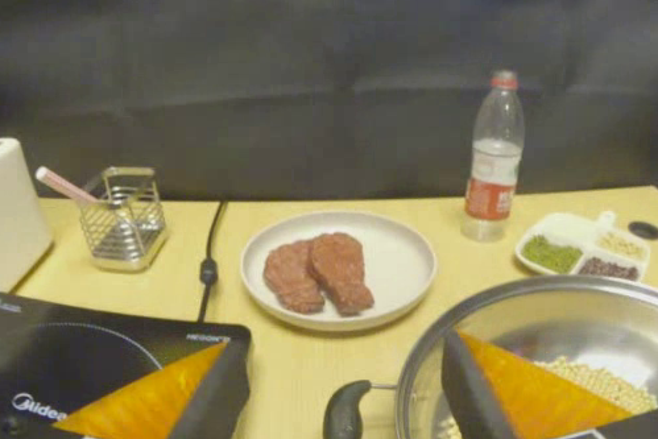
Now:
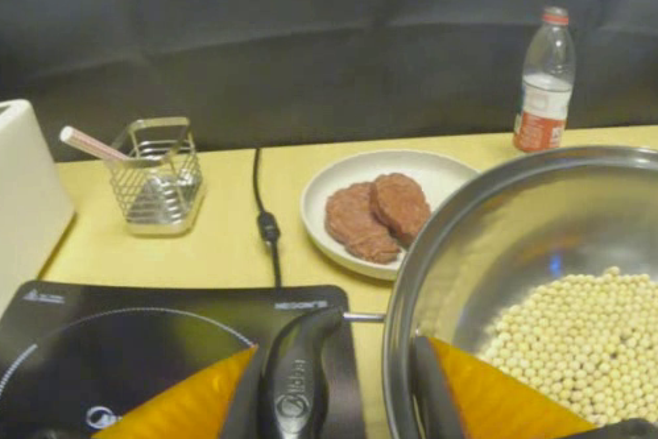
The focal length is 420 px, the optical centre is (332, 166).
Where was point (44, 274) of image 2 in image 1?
[16, 290]
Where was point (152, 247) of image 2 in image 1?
[112, 279]
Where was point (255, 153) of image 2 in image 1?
[218, 206]
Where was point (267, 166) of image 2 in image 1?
[227, 219]
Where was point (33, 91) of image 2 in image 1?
[23, 132]
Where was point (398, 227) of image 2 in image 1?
[326, 281]
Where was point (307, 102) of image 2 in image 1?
[272, 159]
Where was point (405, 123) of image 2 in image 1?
[366, 182]
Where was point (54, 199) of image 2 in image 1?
[33, 228]
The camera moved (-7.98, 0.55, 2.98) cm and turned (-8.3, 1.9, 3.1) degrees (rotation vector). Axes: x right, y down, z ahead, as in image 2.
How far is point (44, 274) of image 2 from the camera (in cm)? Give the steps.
Match in image 1: (16, 290)
Lens distortion: too large to triangulate
Estimated depth ≈ 37.4 cm
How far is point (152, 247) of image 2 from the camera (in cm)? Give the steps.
Match in image 1: (112, 279)
Lens distortion: too large to triangulate
Estimated depth ≈ 42.3 cm
